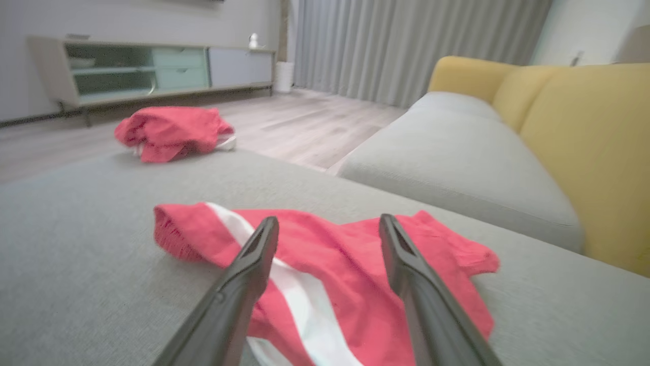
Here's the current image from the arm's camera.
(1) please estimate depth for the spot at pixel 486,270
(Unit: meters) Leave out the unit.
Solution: 0.219
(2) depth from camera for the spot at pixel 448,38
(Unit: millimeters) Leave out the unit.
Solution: 2986
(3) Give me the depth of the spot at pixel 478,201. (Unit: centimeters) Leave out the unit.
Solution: 53.7
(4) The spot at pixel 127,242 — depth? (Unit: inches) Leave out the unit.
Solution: 10.0
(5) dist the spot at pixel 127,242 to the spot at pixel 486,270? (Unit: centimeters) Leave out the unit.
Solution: 34.7
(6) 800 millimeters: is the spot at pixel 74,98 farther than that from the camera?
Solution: yes
